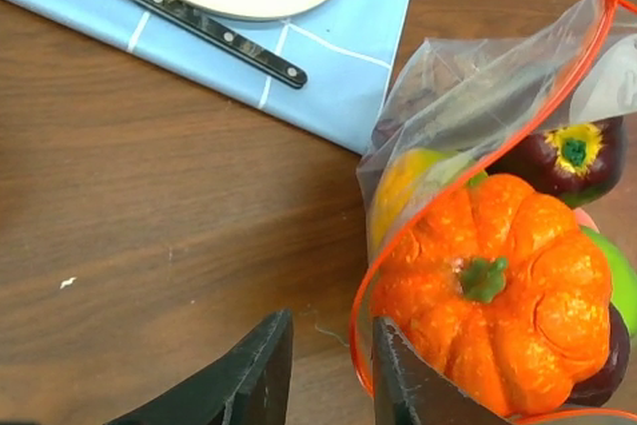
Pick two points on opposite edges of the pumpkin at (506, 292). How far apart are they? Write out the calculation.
Actual size: about 7.1 cm
Edges: (420, 218), (598, 370)
Size in pixels = sqrt((598 - 420)^2 + (370 - 218)^2) = 234 px
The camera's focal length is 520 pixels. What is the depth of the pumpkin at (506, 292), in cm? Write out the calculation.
Distance = focal length * actual size / size in pixels = 520 * 7.1 / 234 = 15.8 cm
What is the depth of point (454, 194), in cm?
17.5
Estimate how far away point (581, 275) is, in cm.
15.6
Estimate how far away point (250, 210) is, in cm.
33.3
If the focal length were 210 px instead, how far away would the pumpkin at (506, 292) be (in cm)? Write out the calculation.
Distance = focal length * actual size / size in pixels = 210 * 7.1 / 234 = 6.4 cm
